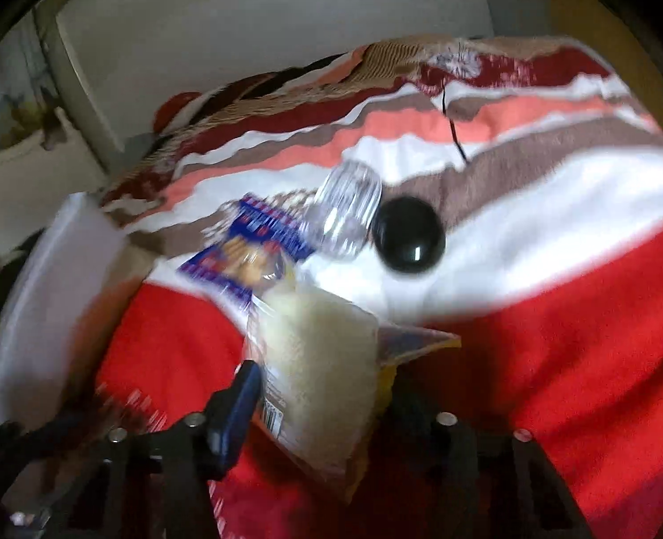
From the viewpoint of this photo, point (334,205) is 17 cm away.
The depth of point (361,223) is 18 cm.
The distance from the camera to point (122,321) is 18 cm.
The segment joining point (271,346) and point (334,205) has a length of 10 cm.
